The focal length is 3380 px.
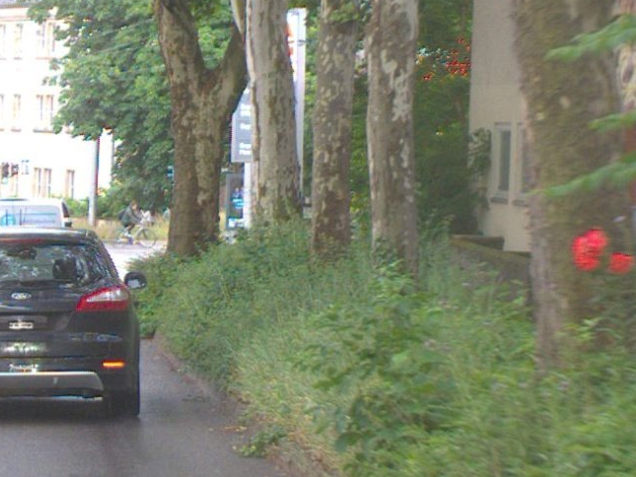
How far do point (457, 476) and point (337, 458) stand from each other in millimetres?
4004

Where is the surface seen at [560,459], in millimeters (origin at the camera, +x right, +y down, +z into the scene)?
(930, 844, 13089)

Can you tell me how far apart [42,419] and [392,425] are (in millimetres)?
7664

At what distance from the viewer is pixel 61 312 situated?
24.8m

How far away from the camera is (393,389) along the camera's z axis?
17.5 meters

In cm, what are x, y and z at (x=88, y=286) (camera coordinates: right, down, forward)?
(-169, 35, 2480)

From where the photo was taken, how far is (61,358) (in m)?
24.7

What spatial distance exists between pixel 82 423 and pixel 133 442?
7.90ft

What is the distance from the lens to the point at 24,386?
83.8 ft

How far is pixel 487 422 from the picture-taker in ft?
52.2

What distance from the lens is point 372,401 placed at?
1758 cm

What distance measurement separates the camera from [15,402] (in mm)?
26935

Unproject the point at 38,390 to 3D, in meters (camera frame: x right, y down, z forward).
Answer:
(-2.11, 1.15, 25.53)

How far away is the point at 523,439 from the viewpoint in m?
13.8

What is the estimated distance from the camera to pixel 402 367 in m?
17.9
